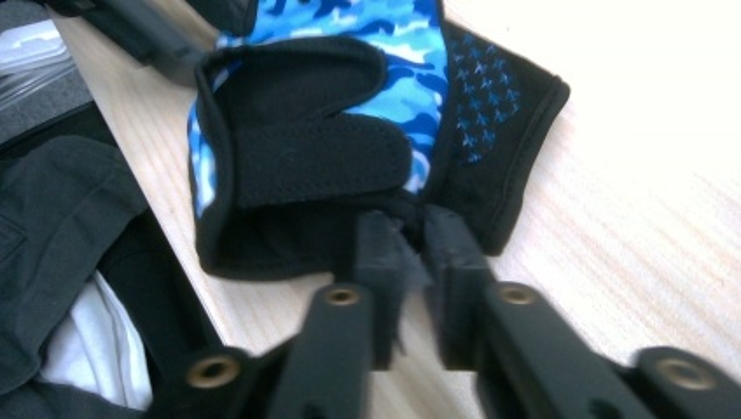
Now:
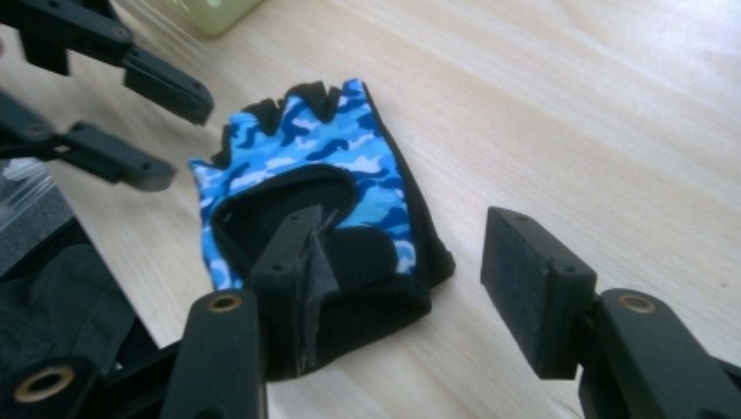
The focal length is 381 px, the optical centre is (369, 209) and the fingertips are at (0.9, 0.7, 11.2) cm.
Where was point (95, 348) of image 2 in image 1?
[73, 248]
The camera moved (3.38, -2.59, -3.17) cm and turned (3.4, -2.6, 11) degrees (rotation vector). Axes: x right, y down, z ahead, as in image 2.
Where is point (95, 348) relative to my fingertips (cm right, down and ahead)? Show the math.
Match in image 1: (73, 248)
Lens distortion: small
Corrected for the turn = (73, 248) rotated by (-3.4, 2.6, -11) degrees = (111, 322)
Disparity in y = 322 − 348 = -26 px
Pixels from centre = 322 − 209 = 113 px
Depth = (focal length × move down − pixels from centre × move ahead) ÷ disparity = (381 × (-2.59) − 113 × (-3.17)) ÷ (-26) = (-986.79 − (-358.21)) ÷ (-26) = -628.58 ÷ (-26) = 24.2 cm
Right of the camera ≈ -17.6 cm
Down from the camera ≈ 8.9 cm
From the fingertips = (right, down, depth) − fingertips = (-17.6, 8.9, 24.2) − (0.9, 0.7, 11.2) = (-18.5, 8.2, 13.0) cm
Between the fingers? no
